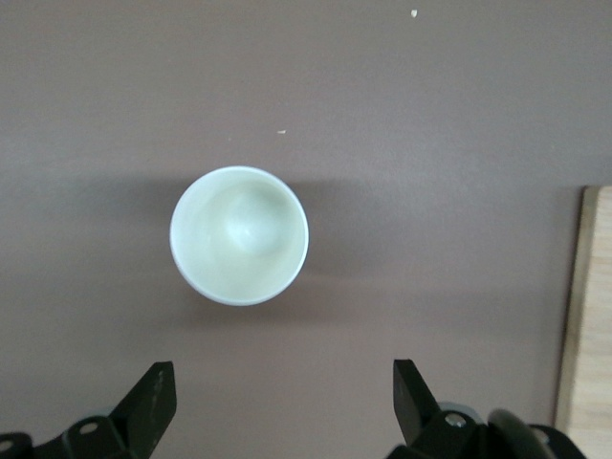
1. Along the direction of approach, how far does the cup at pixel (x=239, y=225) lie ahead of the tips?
12.4 centimetres from the fingertips.
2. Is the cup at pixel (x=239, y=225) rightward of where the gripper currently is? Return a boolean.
false
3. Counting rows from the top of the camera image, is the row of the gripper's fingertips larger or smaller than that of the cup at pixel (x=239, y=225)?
The row number is larger for the gripper's fingertips.
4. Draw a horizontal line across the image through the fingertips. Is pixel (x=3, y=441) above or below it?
In the image, pixel (x=3, y=441) is below the fingertips.
